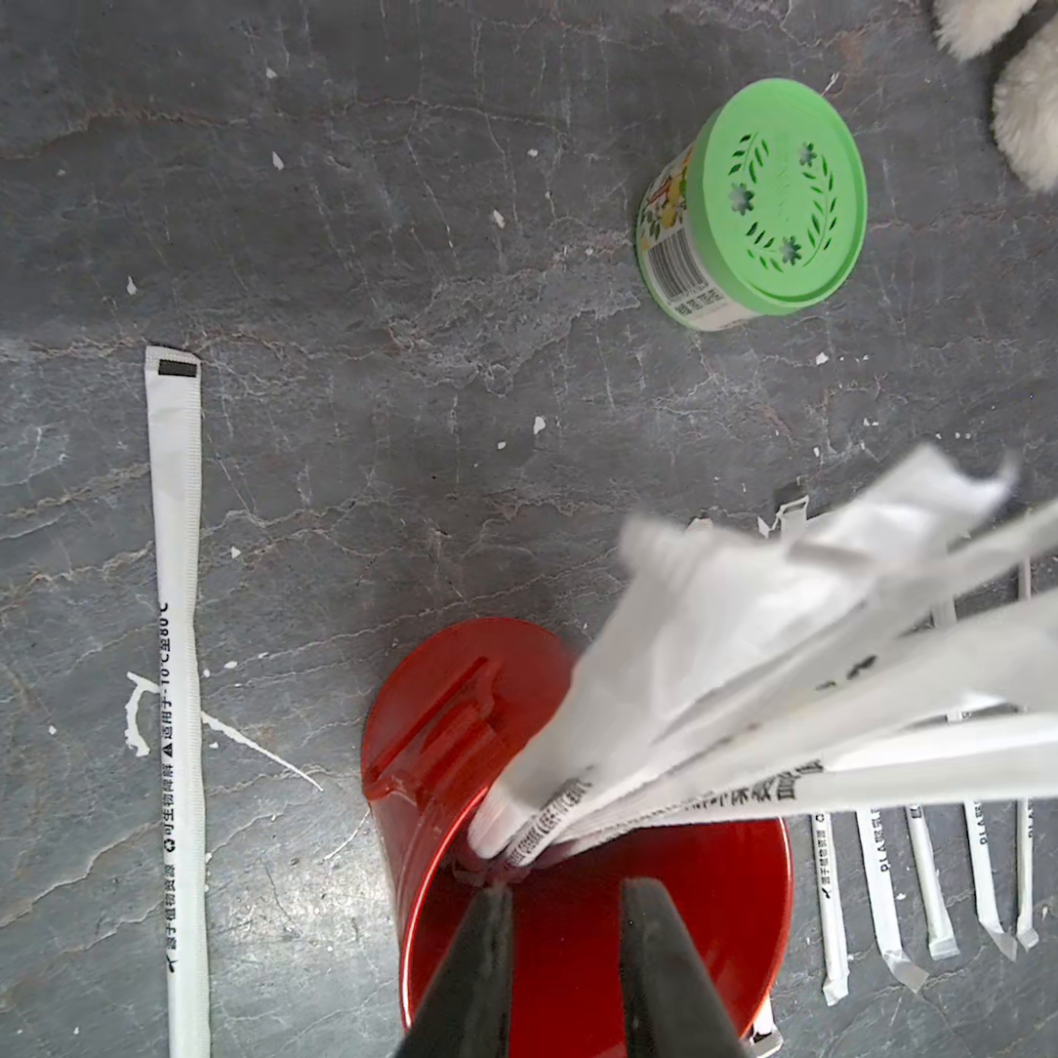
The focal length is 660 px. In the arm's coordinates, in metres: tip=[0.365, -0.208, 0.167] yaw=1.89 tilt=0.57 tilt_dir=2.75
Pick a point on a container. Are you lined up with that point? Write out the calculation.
Container: pixel (443, 721)
Spot straight below the gripper: (491, 819)
Offset right in the image: about -0.003 m
Offset up in the image: about 0.011 m
Image right, in the arm's axes = (cos(yaw), sin(yaw)) = (cos(1.89), sin(1.89)) = (-0.314, 0.949)
Image up, in the arm's axes = (-sin(yaw), cos(yaw)) = (-0.949, -0.314)
Move = offset right * image right + offset up * image up = -0.003 * (-0.314, 0.949) + 0.011 * (-0.949, -0.314) = (-0.009, -0.006) m
Target = tip + move = (0.365, -0.208) + (-0.009, -0.006) = (0.356, -0.214) m
Distance to move = sqrt((-0.009)^2 + (-0.006)^2) = 0.011 m
Lined up (within 0.02 m)? 0.011 < 0.02, so yes
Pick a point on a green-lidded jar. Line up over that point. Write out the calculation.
Green-lidded jar: pixel (755, 209)
Spot straight below the gripper: (491, 819)
Offset right in the image: about 0.107 m
Offset up in the image: about 0.153 m
Image right, in the arm's axes = (cos(yaw), sin(yaw)) = (cos(1.89), sin(1.89)) = (-0.314, 0.949)
Image up, in the arm's axes = (-sin(yaw), cos(yaw)) = (-0.949, -0.314)
Move = offset right * image right + offset up * image up = 0.107 * (-0.314, 0.949) + 0.153 * (-0.949, -0.314) = (-0.179, 0.054) m
Target = tip + move = (0.365, -0.208) + (-0.179, 0.054) = (0.186, -0.154) m
Distance to move = sqrt((-0.179)^2 + 0.054^2) = 0.187 m
Lined up before the move (within 0.02 m)? 0.187 >= 0.02, so no
